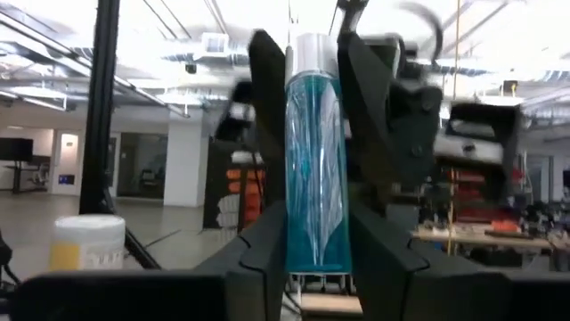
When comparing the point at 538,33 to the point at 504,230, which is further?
the point at 538,33

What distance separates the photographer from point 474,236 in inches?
83.48

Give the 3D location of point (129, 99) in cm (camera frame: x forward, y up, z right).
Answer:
(507.5, 110.5, -280.5)

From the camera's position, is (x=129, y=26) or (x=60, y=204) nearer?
(x=129, y=26)

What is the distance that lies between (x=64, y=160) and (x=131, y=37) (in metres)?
2.81

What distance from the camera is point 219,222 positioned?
273.5cm

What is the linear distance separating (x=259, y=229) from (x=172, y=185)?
5.58 meters

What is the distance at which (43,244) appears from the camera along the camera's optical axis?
3.23m

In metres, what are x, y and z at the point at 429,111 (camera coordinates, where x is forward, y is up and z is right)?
(0.153, 0.027, 0.077)

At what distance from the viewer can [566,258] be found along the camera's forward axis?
2165mm

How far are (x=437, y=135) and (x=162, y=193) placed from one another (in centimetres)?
558.5

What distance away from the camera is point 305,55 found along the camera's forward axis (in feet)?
0.36

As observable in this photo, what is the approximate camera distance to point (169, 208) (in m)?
5.31

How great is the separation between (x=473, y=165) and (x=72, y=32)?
5.07 meters

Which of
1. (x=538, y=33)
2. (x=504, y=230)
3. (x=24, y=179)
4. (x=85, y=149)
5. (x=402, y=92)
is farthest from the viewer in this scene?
(x=24, y=179)

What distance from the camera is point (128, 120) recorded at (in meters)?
5.08

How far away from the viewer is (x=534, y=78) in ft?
12.94

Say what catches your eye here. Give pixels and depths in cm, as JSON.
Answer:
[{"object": "teal tube", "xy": [312, 160], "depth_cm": 9.5}]
